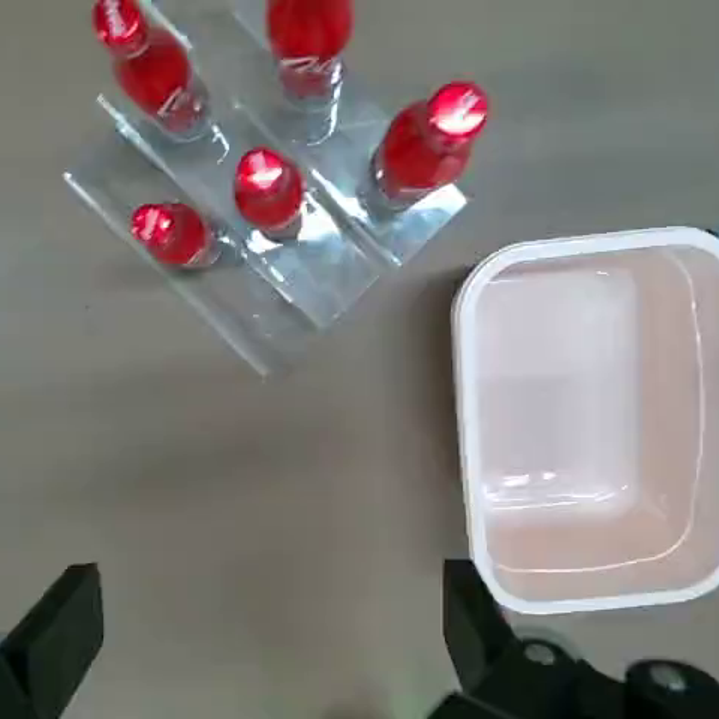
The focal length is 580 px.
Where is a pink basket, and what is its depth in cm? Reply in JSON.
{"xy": [598, 429], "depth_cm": 63.6}
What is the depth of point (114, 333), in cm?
62.6
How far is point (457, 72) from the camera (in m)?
0.579
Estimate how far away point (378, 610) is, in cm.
67.6
